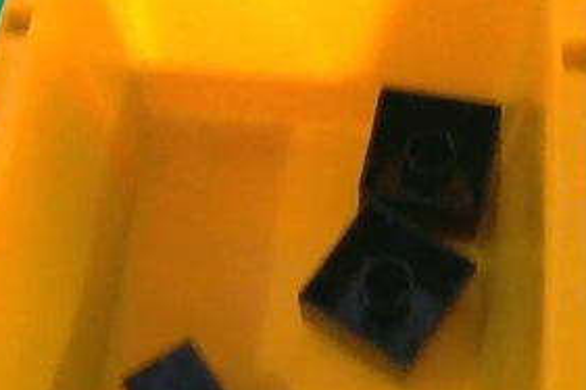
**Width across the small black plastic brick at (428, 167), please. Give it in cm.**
I'd say 3.2 centimetres.

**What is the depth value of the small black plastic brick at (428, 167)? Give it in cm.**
The depth is 20.8 centimetres.

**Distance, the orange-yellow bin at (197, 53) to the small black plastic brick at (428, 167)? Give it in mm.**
Best guess: 66 millimetres.

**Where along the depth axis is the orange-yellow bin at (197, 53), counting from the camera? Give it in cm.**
About 21.0 centimetres.

